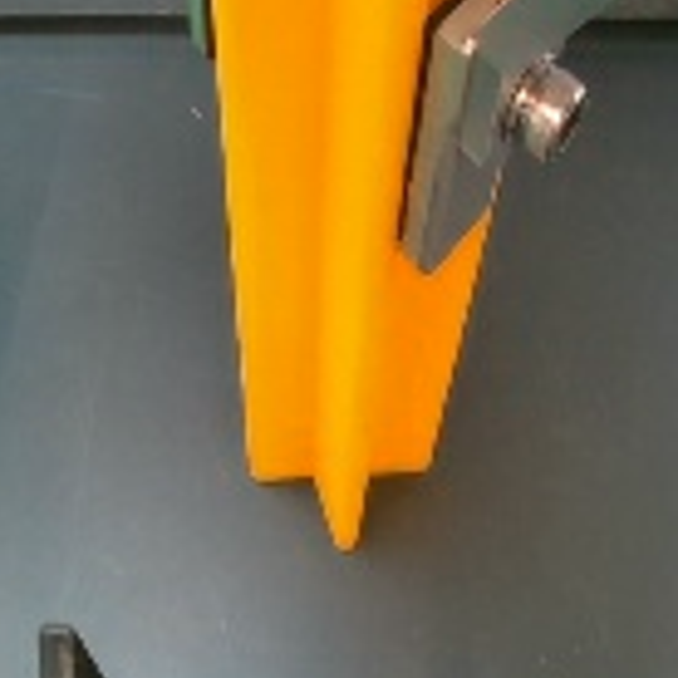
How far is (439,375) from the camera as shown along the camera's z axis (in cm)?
19.4

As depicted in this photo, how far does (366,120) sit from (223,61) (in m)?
0.03

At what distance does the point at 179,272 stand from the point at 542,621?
0.14m

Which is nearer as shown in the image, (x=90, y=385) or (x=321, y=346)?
(x=321, y=346)

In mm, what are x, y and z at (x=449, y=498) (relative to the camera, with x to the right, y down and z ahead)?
(32, 34, 229)

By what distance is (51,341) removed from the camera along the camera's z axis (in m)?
0.25

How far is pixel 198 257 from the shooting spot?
26.4cm

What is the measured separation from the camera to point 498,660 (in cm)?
21.0

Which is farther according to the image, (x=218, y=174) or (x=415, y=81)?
(x=218, y=174)

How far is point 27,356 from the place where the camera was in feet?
0.81

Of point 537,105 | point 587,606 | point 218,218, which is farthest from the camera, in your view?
point 218,218

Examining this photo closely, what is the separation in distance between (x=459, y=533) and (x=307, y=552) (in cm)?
4.3

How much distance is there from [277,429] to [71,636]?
0.268 ft

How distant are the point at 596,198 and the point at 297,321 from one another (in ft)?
0.46

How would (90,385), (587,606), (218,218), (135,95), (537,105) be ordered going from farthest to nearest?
(135,95)
(218,218)
(90,385)
(587,606)
(537,105)

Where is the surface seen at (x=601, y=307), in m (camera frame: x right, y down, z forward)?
(0.085, -0.008, 0.258)

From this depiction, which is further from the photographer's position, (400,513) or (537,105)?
(400,513)

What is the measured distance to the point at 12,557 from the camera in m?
0.22

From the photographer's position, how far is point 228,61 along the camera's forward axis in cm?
14.6

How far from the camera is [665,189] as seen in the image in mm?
279

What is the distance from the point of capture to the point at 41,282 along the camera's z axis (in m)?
0.26

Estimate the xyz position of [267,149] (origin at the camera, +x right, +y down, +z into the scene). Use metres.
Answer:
(-0.015, -0.029, 0.157)

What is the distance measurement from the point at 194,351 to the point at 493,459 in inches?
3.80
